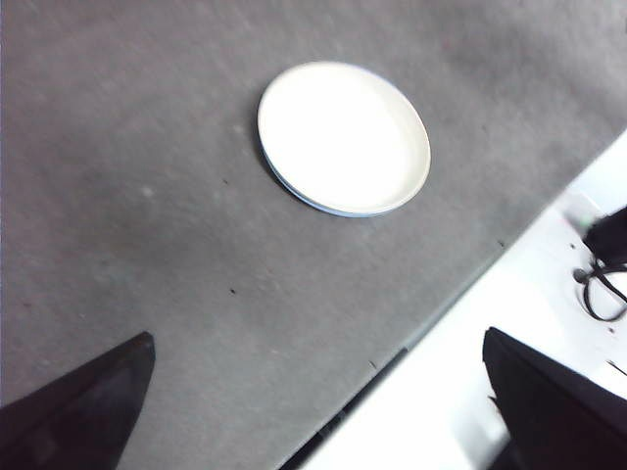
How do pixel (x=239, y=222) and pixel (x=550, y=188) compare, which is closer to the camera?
pixel (x=239, y=222)
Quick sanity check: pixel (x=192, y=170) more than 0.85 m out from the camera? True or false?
false
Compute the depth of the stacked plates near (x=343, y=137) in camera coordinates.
roughly 0.528 m
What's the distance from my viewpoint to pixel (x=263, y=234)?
roughly 0.473 m
